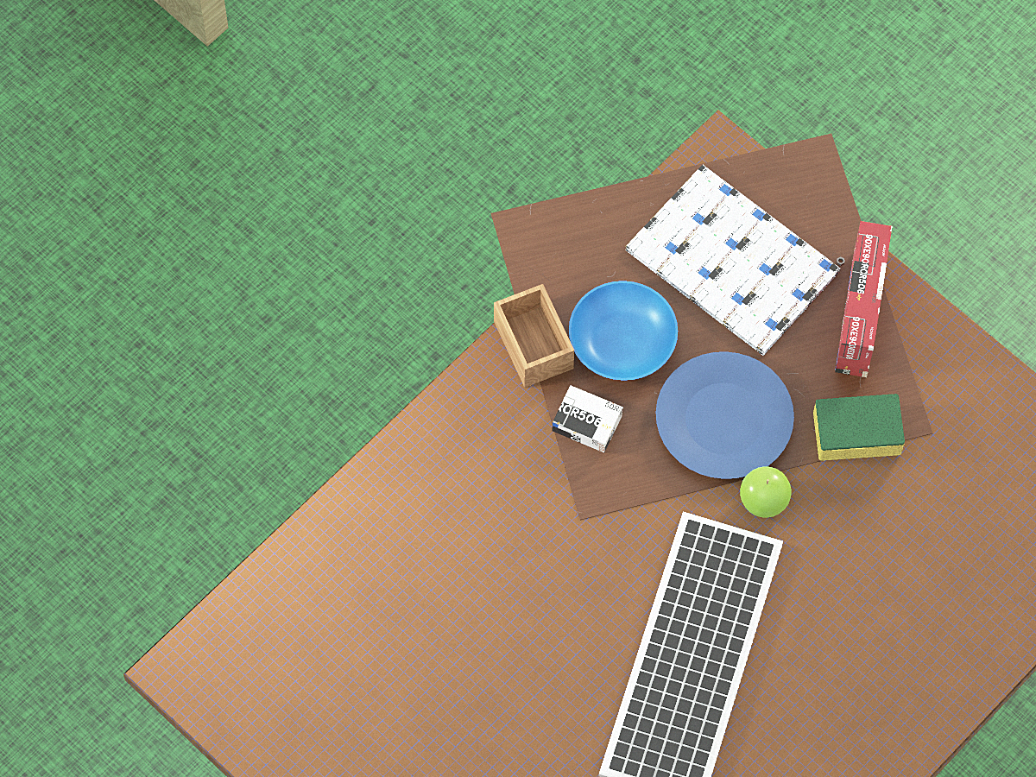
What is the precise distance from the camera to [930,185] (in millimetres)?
5613

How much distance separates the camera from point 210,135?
5.642 meters

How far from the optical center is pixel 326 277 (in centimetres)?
554.2

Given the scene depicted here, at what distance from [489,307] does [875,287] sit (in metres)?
1.211

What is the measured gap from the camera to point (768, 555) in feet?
14.286

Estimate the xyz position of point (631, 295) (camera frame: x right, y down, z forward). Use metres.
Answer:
(0.145, -0.119, 4.493)

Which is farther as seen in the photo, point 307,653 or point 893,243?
point 893,243

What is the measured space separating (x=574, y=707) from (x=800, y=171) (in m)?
0.794

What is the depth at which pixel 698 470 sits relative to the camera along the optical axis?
4.398 meters

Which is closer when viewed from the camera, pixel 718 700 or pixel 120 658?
pixel 718 700

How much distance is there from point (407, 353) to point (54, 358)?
0.552m

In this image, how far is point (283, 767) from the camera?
4259 millimetres

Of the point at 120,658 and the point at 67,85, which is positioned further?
the point at 67,85

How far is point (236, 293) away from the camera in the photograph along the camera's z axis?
5.531 metres

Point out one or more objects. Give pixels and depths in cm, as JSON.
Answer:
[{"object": "keyboard", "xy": [692, 652], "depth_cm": 430.6}, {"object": "sponge", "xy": [858, 426], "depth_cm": 439.7}]

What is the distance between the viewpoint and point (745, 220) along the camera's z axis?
454.5 cm

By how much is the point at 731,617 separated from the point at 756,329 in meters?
0.395

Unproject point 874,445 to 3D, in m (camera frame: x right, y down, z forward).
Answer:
(0.446, 0.071, 4.387)
